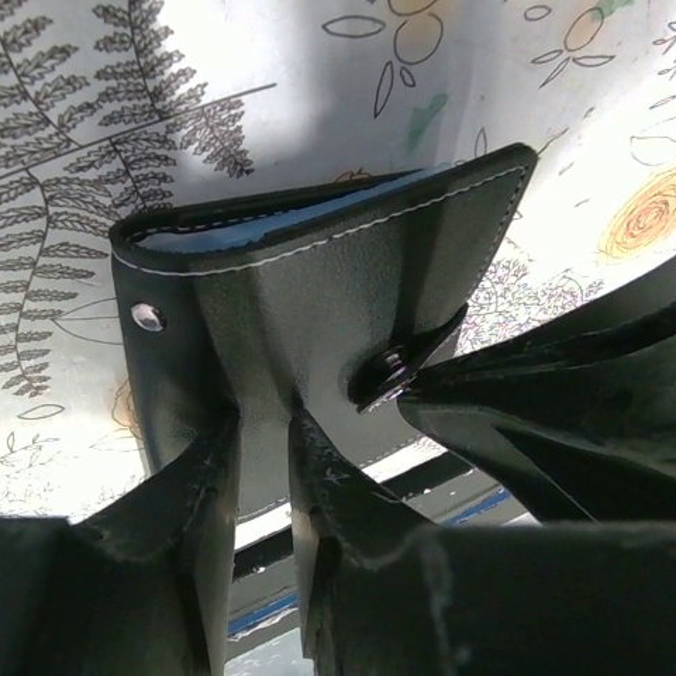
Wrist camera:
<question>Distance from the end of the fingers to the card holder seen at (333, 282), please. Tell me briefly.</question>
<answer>4.7cm from the fingertips.</answer>
